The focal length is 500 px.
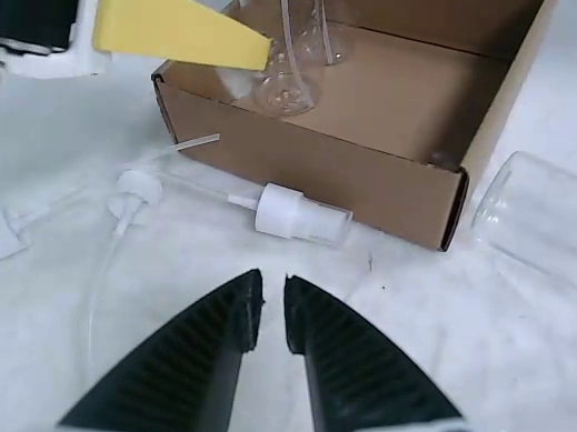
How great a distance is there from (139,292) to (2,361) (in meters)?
0.062

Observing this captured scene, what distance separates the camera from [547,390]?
0.190m

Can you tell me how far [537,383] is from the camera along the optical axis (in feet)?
0.628

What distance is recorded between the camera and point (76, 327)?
22.0 cm

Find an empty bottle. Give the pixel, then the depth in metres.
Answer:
(563, 228), 0.232 metres

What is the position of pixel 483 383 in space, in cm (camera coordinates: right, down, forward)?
(7.3, 6.3, 19.3)

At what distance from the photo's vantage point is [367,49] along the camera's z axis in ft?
1.080

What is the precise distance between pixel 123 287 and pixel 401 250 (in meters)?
0.129

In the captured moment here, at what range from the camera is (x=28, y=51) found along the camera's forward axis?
159 mm

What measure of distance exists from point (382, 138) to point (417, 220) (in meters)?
0.072

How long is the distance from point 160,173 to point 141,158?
20 mm

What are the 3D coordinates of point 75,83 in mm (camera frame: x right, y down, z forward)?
(-142, -88, 333)

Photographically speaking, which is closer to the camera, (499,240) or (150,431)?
(150,431)

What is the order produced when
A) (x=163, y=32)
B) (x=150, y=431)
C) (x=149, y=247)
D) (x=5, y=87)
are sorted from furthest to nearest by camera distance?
(x=5, y=87) → (x=149, y=247) → (x=163, y=32) → (x=150, y=431)

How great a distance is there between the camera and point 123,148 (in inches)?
11.46

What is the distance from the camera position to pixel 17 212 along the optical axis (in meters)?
0.268

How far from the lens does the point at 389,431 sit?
80 mm

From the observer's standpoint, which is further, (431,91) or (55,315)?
(431,91)
